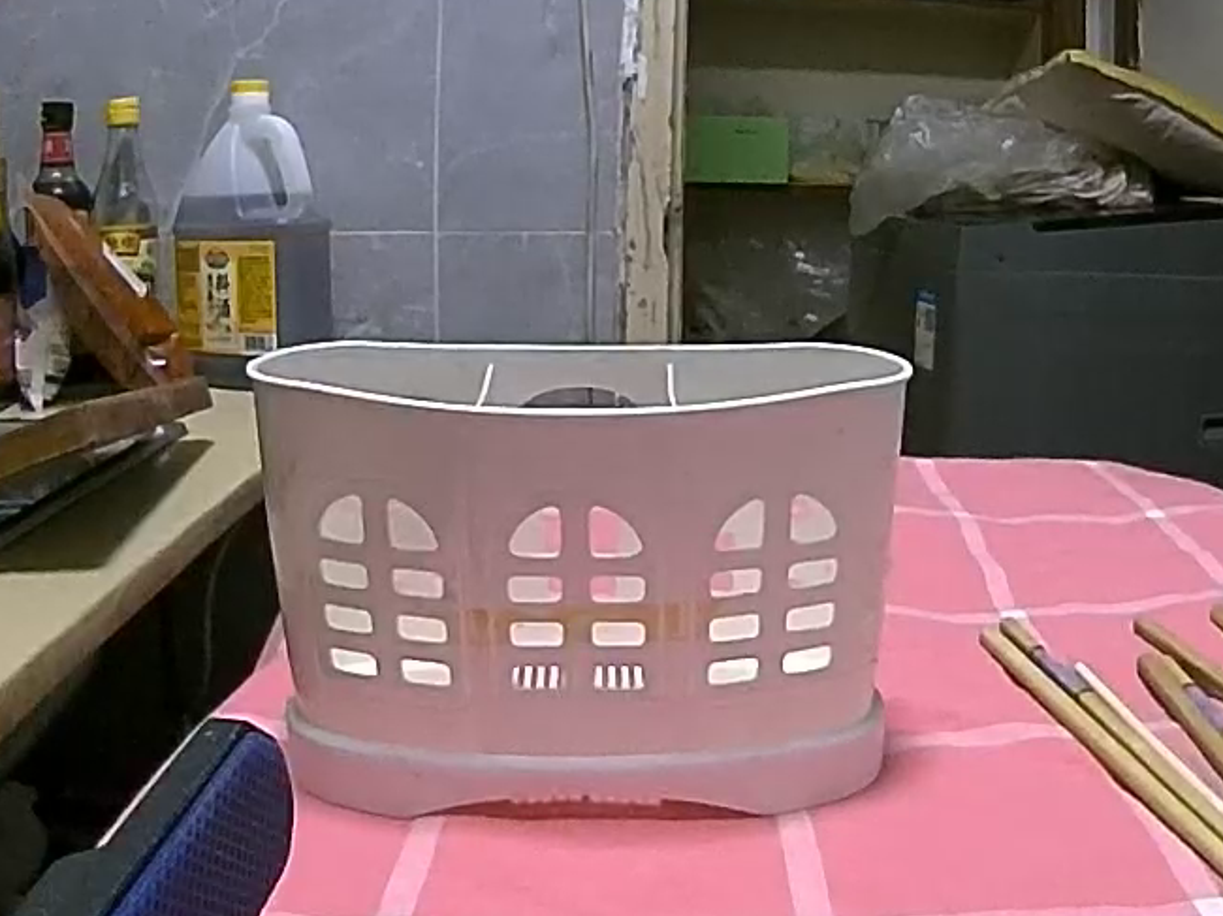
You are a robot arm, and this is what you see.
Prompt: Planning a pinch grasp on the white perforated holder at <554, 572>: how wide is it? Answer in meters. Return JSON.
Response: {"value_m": 0.174}

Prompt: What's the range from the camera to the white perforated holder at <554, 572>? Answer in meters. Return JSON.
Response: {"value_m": 0.300}

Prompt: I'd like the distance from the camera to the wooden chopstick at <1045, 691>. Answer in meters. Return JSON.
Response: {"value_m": 0.395}

